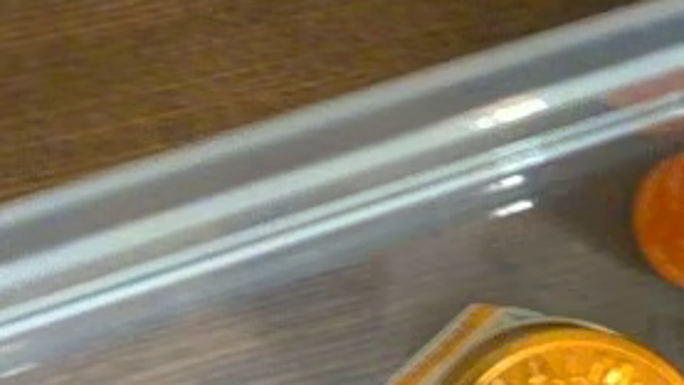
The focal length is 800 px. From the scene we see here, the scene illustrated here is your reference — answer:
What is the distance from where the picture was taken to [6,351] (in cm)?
15.6

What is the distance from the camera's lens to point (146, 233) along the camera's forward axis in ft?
0.523

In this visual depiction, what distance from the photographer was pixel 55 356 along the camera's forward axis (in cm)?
15.6

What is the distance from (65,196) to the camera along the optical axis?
16.0cm

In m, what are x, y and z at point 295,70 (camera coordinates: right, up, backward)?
(-0.009, 0.025, -0.164)

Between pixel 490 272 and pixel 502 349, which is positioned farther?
pixel 490 272

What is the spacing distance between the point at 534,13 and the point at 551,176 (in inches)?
1.34

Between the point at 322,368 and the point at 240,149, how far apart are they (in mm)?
46

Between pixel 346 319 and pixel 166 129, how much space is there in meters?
0.052

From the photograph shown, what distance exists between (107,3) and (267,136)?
42 millimetres

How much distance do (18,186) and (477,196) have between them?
9.1 cm

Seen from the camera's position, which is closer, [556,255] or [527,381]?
[527,381]

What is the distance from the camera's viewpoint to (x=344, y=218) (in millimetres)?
160

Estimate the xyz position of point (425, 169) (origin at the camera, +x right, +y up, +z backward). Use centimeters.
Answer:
(1.7, 0.5, -16.2)

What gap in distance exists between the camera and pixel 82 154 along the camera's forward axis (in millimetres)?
161

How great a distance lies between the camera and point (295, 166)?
0.161 m

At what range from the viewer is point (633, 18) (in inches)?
6.55

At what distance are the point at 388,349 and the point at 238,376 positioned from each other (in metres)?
0.030

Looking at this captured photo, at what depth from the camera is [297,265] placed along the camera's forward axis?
6.27 inches

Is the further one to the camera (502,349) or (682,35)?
(682,35)

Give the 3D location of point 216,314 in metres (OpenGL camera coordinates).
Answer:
(-0.025, -0.024, -0.158)
